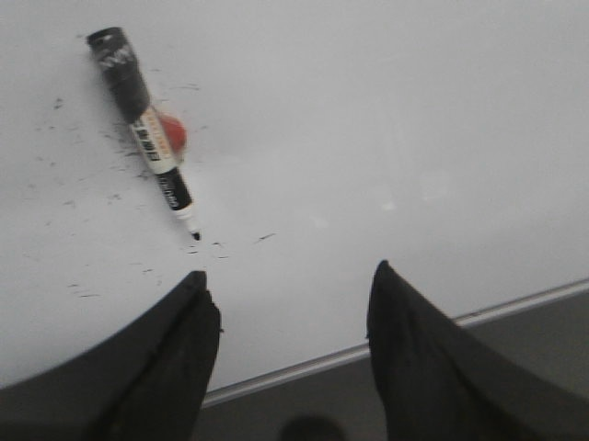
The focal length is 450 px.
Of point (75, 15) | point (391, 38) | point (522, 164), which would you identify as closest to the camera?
point (75, 15)

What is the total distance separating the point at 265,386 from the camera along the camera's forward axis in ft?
1.37

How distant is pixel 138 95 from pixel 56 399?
0.21 m

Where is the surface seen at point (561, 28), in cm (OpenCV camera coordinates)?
(17.6, -11.4, 30.0)

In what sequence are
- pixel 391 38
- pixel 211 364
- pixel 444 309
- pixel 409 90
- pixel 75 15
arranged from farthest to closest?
pixel 444 309 → pixel 409 90 → pixel 391 38 → pixel 75 15 → pixel 211 364

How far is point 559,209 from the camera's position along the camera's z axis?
38.2 centimetres

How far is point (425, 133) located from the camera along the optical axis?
322 millimetres

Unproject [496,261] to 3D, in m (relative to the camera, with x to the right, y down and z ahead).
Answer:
(0.177, 0.054, 0.400)

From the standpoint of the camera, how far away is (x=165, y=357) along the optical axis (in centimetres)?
8.3

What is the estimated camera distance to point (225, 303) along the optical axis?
0.37m

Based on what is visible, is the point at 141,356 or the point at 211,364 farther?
the point at 211,364

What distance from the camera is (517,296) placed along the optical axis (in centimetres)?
42.8

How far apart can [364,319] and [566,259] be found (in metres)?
0.19

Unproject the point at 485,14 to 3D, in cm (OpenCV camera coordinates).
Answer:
(11.9, -11.7, 28.5)

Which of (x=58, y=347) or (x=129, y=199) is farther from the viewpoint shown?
(x=58, y=347)

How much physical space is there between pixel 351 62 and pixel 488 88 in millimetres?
102

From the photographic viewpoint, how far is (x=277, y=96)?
0.29 metres

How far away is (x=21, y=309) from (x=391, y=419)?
32.0 cm

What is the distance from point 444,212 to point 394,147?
0.258ft

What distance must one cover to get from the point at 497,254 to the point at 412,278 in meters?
0.08

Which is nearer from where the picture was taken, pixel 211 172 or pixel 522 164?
pixel 211 172

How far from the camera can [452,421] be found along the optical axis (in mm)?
74

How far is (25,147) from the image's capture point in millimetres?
275
